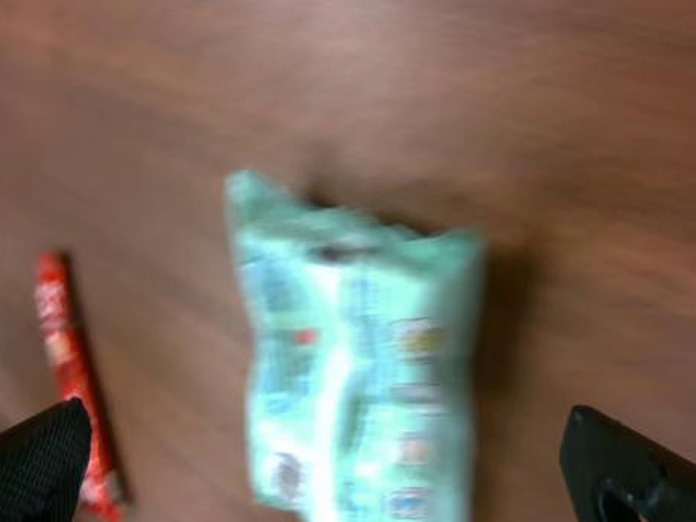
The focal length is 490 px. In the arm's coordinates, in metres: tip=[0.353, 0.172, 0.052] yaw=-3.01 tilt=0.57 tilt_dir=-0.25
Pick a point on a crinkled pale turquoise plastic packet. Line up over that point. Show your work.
Crinkled pale turquoise plastic packet: at (363, 289)
Where the gripper would land: (402, 355)
Offset right in the image ≈ -0.011 m
Offset up in the image ≈ 0.017 m
Image right, in the arm's axes = (cos(yaw), sin(yaw)) = (cos(-3.01), sin(-3.01)) = (-0.991, -0.131)
Image up, in the arm's axes = (-sin(yaw), cos(yaw)) = (0.131, -0.991)
Move = offset right × image right + offset up × image up = -0.011 × (-0.991, -0.131) + 0.017 × (0.131, -0.991) = (0.013, -0.015) m
Goal = tip + move = (0.353, 0.172) + (0.013, -0.015) = (0.366, 0.157) m
Distance to move = √(0.013² + (-0.015)²) = 0.01985 m
Lined up before the move (within 0.02 m)? 0.01985 < 0.02, so yes
